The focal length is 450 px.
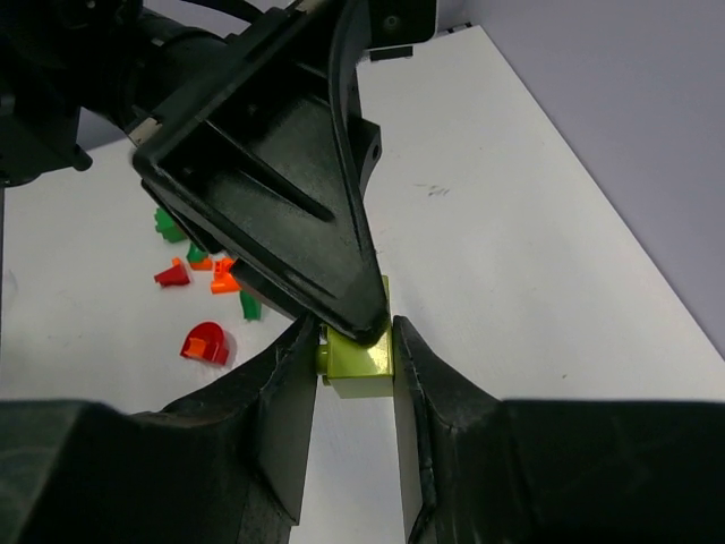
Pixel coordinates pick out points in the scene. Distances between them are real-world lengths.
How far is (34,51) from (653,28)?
1.439 feet

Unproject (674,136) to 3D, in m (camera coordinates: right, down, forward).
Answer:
(0.269, -0.118, 0.390)

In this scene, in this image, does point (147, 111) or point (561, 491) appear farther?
point (147, 111)

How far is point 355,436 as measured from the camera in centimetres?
41.7

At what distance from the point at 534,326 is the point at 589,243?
11.8 centimetres

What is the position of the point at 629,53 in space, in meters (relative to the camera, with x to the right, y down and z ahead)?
(0.239, -0.199, 0.407)

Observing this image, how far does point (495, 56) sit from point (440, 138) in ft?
0.547

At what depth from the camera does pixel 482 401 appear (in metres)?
0.077

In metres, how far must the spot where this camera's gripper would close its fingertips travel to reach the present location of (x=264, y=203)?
0.049

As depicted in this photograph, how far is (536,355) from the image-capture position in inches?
17.10

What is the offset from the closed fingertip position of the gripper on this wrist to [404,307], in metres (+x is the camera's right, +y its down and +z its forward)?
(0.041, 0.021, 0.318)

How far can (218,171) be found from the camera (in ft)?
0.464

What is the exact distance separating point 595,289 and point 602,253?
0.146 feet

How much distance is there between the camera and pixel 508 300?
0.461m

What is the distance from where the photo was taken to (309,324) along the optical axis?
0.434ft

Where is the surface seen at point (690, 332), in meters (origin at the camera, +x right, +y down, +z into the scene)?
(0.313, 0.062, 0.431)

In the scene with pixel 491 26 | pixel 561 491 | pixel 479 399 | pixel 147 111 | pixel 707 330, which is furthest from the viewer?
pixel 491 26

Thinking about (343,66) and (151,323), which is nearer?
(343,66)

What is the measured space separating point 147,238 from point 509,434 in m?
0.575

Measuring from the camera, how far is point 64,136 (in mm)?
207

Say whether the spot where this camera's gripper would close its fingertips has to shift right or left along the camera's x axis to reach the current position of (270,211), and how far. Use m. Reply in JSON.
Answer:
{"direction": "left", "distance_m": 0.026}

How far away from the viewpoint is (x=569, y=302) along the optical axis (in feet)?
1.492

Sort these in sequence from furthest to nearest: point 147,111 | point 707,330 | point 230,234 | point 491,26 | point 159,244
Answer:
point 491,26 → point 159,244 → point 707,330 → point 147,111 → point 230,234

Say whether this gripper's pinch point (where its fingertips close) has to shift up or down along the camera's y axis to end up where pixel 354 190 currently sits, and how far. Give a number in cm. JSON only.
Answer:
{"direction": "up", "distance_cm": 4.3}

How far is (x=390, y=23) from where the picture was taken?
7.93 inches

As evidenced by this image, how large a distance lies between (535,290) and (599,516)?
1.515 ft

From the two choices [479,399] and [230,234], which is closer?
[479,399]
